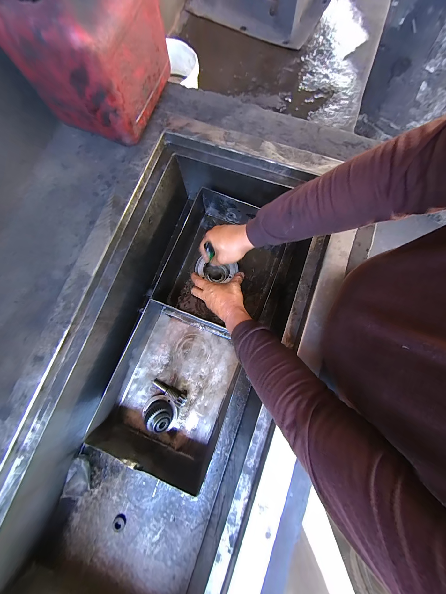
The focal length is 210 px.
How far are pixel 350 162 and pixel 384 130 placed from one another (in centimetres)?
127.5

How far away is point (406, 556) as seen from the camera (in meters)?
0.145

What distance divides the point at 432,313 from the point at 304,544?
83.6 centimetres

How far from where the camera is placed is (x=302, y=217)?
13.79 inches

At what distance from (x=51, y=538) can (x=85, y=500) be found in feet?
0.453

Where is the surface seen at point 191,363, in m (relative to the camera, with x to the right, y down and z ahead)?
(-0.089, 0.186, 0.589)

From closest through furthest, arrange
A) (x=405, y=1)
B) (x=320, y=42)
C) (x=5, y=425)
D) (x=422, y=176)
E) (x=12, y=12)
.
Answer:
(x=422, y=176) < (x=12, y=12) < (x=5, y=425) < (x=320, y=42) < (x=405, y=1)

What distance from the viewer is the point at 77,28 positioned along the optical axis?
286 mm

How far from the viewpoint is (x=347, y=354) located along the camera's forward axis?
28.0 cm

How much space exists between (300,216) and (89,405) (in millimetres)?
657

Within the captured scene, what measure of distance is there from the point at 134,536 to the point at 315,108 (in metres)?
1.253

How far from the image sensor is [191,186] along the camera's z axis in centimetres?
61.6

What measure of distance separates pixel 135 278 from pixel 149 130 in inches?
13.74

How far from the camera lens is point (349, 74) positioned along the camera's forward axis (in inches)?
25.44

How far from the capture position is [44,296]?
0.430 m

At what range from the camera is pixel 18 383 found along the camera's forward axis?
15.93 inches

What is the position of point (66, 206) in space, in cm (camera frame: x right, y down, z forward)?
(-34.0, -19.8, 45.9)

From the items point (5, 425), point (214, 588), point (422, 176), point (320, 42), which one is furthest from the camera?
point (320, 42)

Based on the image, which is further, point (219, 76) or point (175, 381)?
point (219, 76)

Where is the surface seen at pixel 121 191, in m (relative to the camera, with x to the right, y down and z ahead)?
(-0.225, -0.233, 0.468)

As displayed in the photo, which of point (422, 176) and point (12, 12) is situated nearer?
point (422, 176)

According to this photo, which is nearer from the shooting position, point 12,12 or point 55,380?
point 12,12

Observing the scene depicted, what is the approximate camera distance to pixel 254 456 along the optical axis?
0.395 metres
